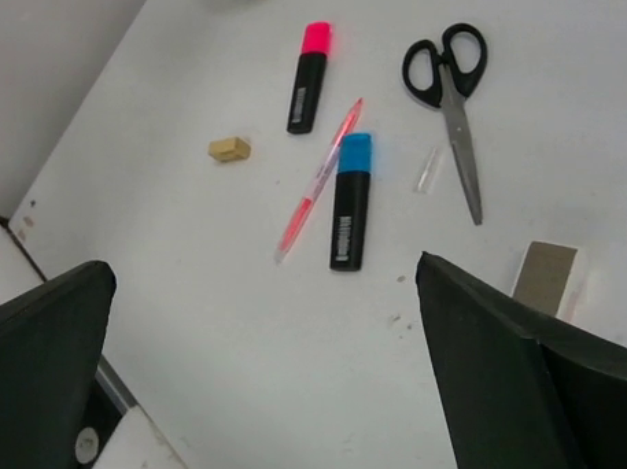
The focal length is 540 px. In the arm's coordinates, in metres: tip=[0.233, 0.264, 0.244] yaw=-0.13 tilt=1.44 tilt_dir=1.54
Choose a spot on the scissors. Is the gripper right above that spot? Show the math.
Scissors: pixel (452, 85)
Spot straight below the gripper: (494, 393)
Gap right in the image ~ 0.016 m, ignoring height (the point only appears left of the landing spot because of the viewpoint)
Gap up in the image ~ 0.209 m
Image right, in the arm's axes = (cos(yaw), sin(yaw)) = (cos(-0.13), sin(-0.13)) = (0.992, -0.130)
Image up, in the arm's axes = (-sin(yaw), cos(yaw)) = (0.130, 0.992)
Move = gap right * image right + gap up * image up = 0.016 * (0.992, -0.130) + 0.209 * (0.130, 0.992) = (0.043, 0.205) m
Goal = tip + move = (0.233, 0.264) + (0.043, 0.205) = (0.276, 0.469) m
Distance to move = sqrt(0.043**2 + 0.205**2) = 0.209 m
Lined up (within 0.02 m)? 0.209 >= 0.02, so no
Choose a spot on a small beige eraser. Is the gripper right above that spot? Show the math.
Small beige eraser: pixel (229, 148)
Spot straight below the gripper: (494, 393)
Gap right in the image ~ -0.178 m
Gap up in the image ~ 0.225 m
Image right, in the arm's axes = (cos(yaw), sin(yaw)) = (cos(-0.13), sin(-0.13)) = (0.992, -0.130)
Image up, in the arm's axes = (-sin(yaw), cos(yaw)) = (0.130, 0.992)
Move = gap right * image right + gap up * image up = -0.178 * (0.992, -0.130) + 0.225 * (0.130, 0.992) = (-0.147, 0.246) m
Goal = tip + move = (0.233, 0.264) + (-0.147, 0.246) = (0.086, 0.510) m
Distance to move = sqrt((-0.147)**2 + 0.246**2) = 0.287 m
Lined up (within 0.02 m)? 0.287 >= 0.02, so no
